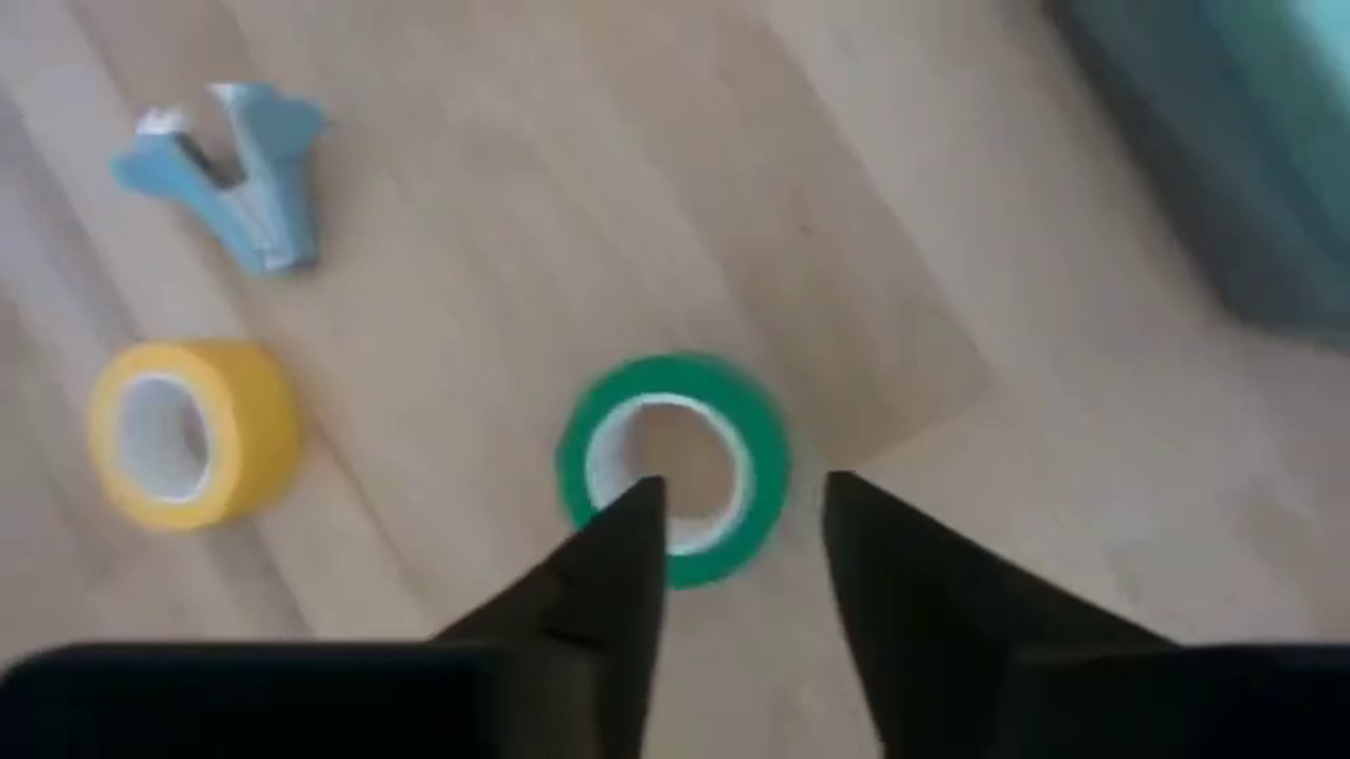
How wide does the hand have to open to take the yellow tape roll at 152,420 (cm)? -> 6.7 centimeters
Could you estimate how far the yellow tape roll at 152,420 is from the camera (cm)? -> 23.2 centimeters
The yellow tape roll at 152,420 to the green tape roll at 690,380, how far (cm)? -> 19.3 centimeters
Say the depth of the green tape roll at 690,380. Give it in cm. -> 17.6 centimeters
